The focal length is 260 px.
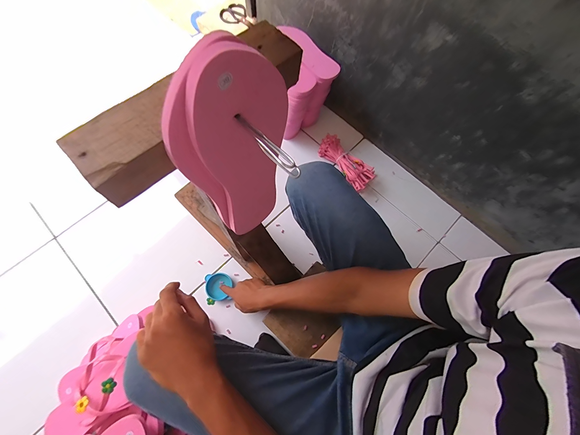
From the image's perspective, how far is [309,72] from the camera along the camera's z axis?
679 millimetres

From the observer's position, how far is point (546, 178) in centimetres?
54.9

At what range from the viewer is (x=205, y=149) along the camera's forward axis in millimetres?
211

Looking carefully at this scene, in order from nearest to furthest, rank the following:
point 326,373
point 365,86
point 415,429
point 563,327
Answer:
point 563,327 < point 415,429 < point 326,373 < point 365,86

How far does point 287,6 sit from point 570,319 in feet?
3.106

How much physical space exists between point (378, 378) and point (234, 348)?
8.55 inches

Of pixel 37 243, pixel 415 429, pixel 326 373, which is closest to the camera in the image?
pixel 415 429

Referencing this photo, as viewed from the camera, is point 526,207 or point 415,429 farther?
point 526,207

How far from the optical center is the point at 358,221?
44.7 cm

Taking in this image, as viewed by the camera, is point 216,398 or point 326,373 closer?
point 216,398

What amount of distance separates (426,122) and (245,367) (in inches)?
27.51

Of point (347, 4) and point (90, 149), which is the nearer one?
point (90, 149)

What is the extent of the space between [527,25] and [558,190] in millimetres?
336

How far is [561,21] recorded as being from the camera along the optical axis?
0.402 meters

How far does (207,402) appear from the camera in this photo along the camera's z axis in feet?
1.017

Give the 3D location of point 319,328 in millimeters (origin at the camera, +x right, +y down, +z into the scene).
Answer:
(65, 251, 582)

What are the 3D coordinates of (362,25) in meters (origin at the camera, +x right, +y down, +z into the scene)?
(0.179, -0.478, 0.643)

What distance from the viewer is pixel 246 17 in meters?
0.968

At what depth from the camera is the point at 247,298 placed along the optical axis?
0.588 metres

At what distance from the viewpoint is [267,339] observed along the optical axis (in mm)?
649

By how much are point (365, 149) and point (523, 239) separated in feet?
1.652

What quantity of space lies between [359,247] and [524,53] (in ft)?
1.464

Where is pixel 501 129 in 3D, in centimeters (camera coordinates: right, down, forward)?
(45.3, -18.9, 55.4)
